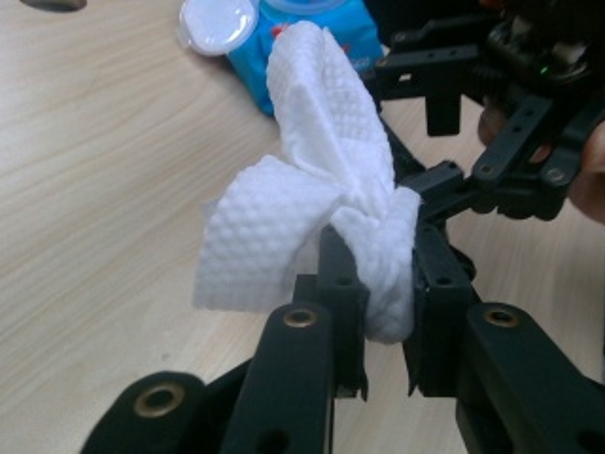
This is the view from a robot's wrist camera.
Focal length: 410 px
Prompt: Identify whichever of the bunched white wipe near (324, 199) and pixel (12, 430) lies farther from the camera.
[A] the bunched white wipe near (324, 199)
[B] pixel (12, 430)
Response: [B]

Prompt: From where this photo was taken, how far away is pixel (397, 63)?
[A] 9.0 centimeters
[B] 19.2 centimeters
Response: [B]

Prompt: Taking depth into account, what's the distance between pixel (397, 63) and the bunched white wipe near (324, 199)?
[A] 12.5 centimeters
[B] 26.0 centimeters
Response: [A]

